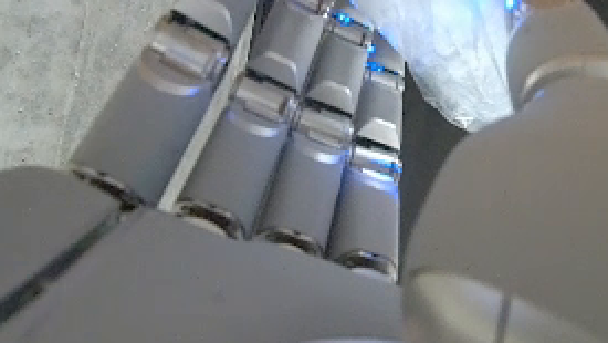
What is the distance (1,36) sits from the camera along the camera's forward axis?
397 millimetres

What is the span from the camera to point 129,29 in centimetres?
52.0

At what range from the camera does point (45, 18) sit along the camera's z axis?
427 mm

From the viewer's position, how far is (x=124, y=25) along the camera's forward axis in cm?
51.0

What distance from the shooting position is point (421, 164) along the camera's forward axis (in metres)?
0.68

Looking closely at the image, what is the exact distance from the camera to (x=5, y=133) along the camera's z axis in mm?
427

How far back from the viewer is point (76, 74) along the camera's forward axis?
0.47 metres
